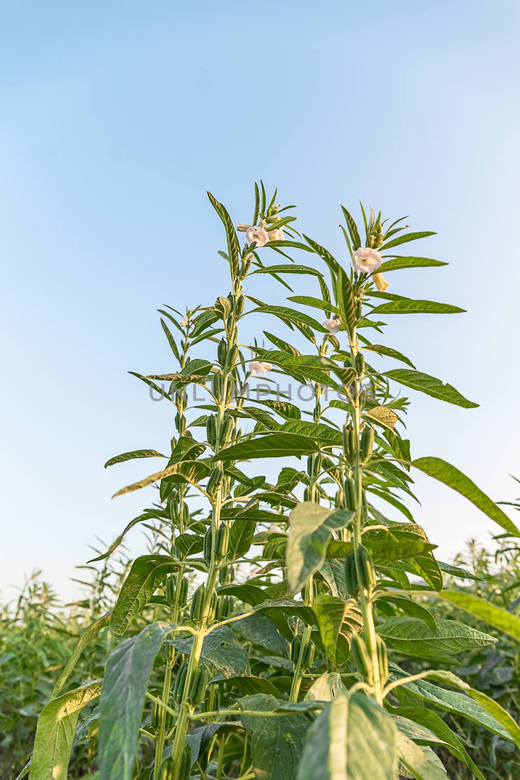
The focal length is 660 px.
| the green seed pod located at (382,658) actual length | 1.0 inches |
| sensor-to-narrow green leaf located at (429,386) distance | 16.2 inches |
| d(the narrow green leaf located at (429,386), the green seed pod located at (382,658)) | 6.4 inches |
| depth to the broad green leaf located at (431,637) | 17.4 inches |
